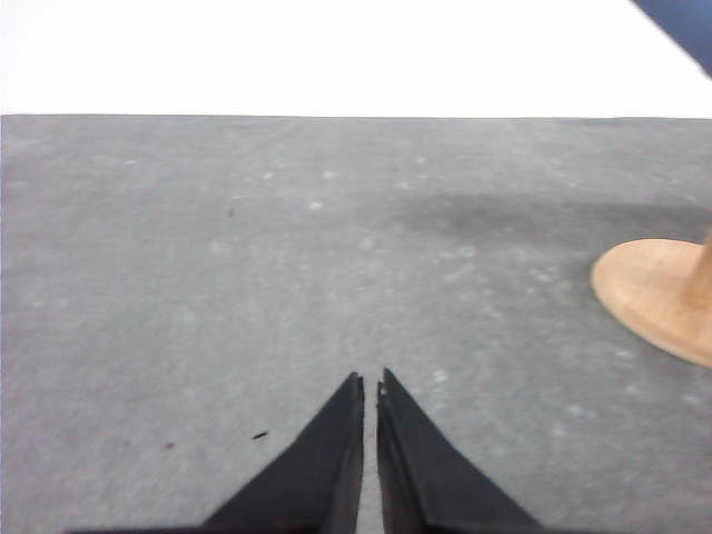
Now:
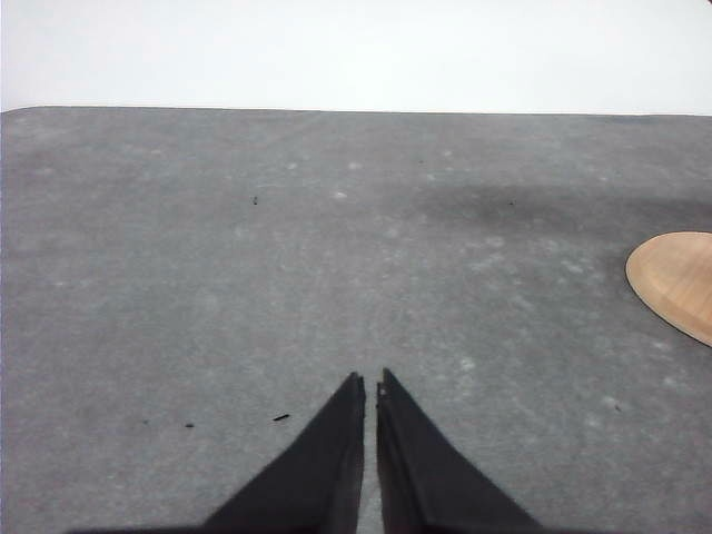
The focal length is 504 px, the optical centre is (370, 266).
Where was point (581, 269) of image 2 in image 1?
[548, 278]
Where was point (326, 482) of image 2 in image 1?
on the gripper
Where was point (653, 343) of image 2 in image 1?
[617, 351]
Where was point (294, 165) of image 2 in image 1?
[269, 174]
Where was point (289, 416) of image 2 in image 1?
[268, 434]
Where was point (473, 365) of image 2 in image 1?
[445, 377]
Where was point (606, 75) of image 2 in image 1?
[575, 80]
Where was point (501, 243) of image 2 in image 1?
[473, 252]
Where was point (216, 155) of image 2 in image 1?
[191, 165]
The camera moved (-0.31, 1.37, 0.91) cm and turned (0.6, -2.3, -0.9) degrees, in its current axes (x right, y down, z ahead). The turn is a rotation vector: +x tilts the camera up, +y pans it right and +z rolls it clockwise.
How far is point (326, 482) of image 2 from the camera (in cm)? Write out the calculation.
Match in image 1: it moves with the camera, so can't triangulate
Estimated depth ≈ 7.9 cm
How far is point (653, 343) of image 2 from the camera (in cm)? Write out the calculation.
Match in image 1: (617, 351)
Lens distortion: small
Without the rotation = (617, 351) rotated by (-0.6, 2.3, 0.9) degrees = (642, 362)
Parallax in y = 362 - 343 = 19 px
Pixels from centre = 362 - 266 = 96 px
Depth = (focal length × move down - pixels from centre × move ahead) / parallax = (504 × 1.37 - 96 × 0.91) / 19 = (690.48 - 87.36) / 19 = 603.12 / 19 = 31.7 cm
